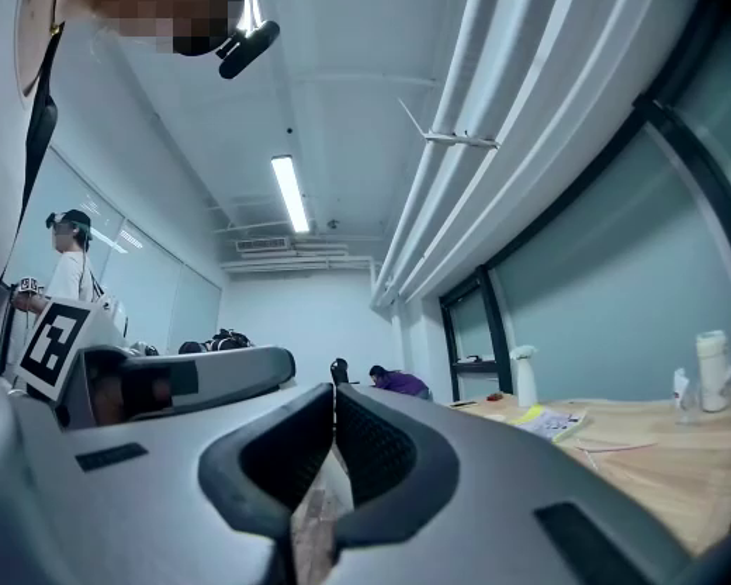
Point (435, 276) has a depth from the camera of 2.23 m.
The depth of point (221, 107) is 1.39 m.
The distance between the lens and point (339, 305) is 3.53 m.
